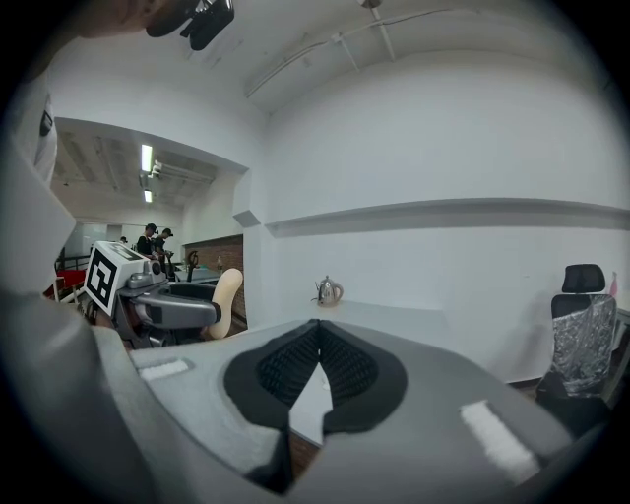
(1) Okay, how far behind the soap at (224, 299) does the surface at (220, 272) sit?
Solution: 2.27 meters
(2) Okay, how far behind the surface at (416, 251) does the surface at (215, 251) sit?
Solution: 1.91 meters
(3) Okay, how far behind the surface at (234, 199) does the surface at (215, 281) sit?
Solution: 0.58 meters
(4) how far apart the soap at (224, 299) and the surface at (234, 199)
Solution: 1.84 meters
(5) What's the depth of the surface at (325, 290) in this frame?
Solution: 1.08 meters
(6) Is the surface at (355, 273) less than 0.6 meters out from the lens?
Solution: no
